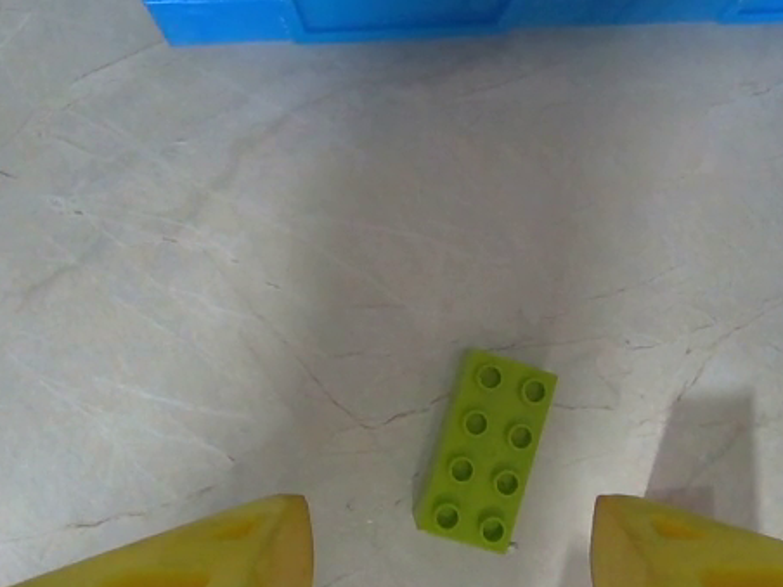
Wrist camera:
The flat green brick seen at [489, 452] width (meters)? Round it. Maybe 0.03 meters.
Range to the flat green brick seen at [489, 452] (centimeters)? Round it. Estimated at 23 centimeters.
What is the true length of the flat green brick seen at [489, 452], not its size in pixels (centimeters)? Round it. 6 centimeters.
